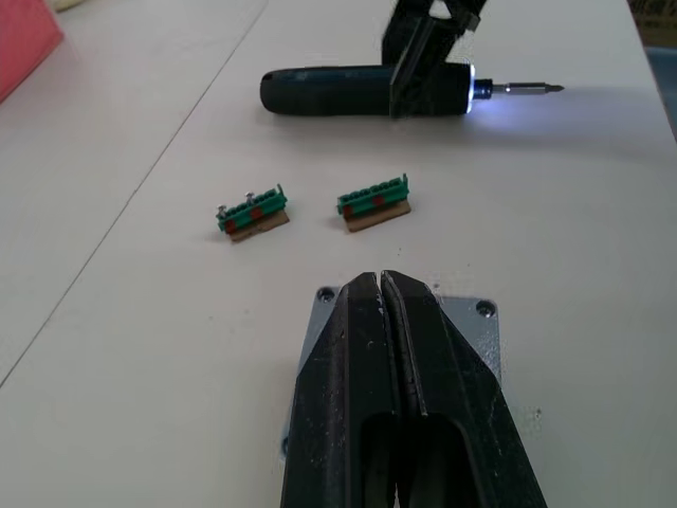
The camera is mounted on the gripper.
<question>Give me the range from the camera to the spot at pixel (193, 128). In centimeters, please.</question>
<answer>36.9</answer>
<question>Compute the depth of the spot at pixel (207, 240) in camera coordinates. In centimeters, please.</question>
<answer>28.5</answer>
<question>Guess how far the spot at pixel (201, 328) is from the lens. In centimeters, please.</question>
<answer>24.2</answer>
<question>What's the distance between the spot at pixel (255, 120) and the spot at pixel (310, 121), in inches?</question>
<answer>2.0</answer>
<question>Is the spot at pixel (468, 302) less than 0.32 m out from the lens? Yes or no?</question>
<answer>yes</answer>
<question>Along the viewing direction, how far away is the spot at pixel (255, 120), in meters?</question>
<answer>0.364</answer>
